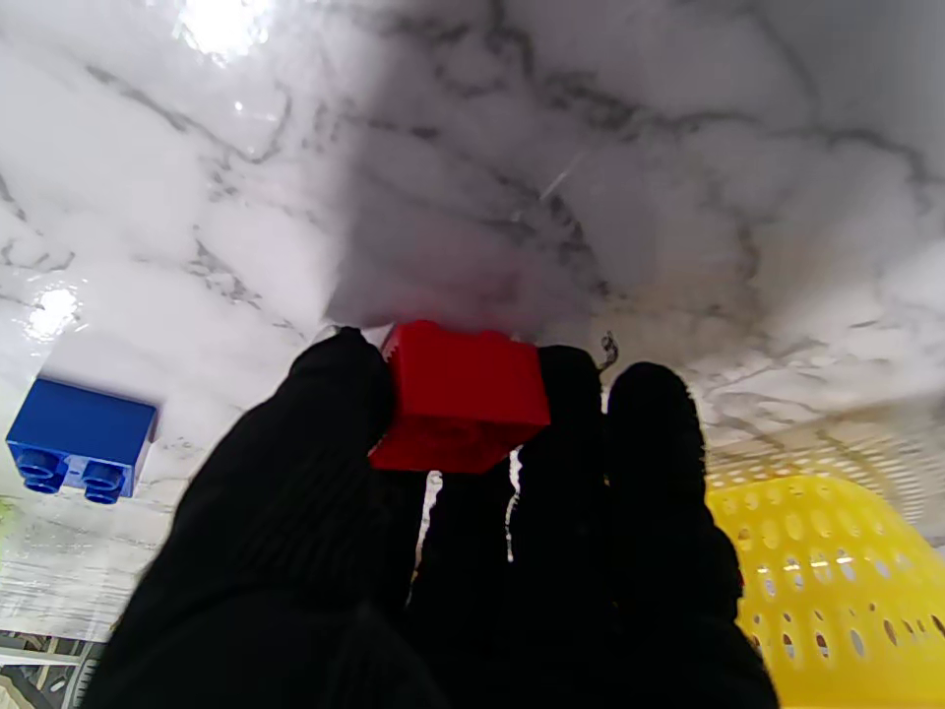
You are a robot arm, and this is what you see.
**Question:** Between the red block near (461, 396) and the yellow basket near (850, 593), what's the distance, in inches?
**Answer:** 4.6 in

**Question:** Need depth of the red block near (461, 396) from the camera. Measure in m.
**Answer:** 0.108 m

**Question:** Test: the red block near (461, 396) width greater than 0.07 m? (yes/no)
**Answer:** no

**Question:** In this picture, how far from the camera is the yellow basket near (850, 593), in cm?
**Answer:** 13.6 cm

